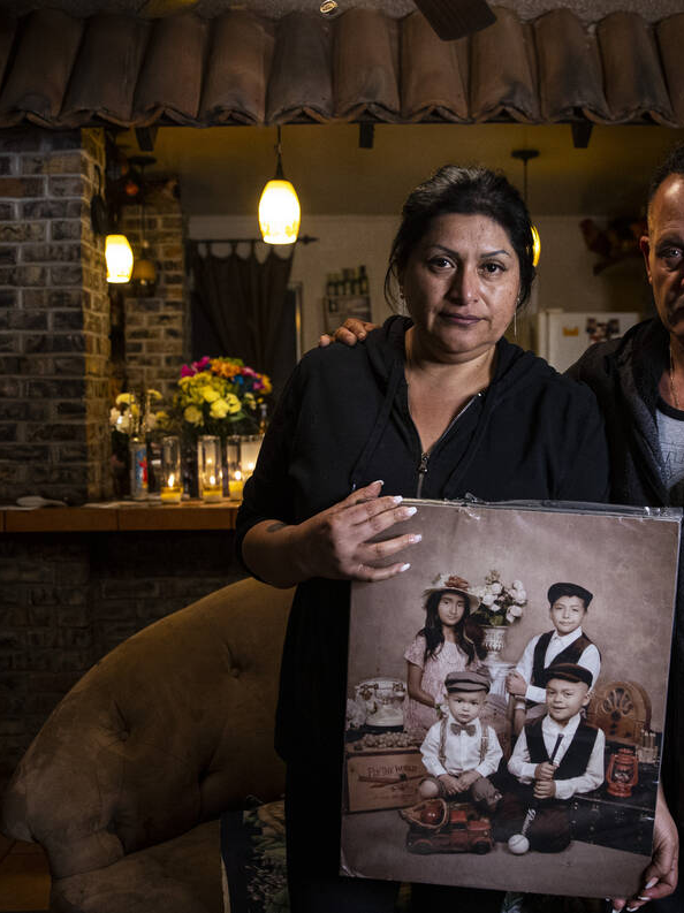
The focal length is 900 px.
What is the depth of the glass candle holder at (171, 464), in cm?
395.1
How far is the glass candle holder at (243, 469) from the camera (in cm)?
409.4
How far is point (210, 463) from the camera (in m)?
3.96
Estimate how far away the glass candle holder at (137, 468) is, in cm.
388.3
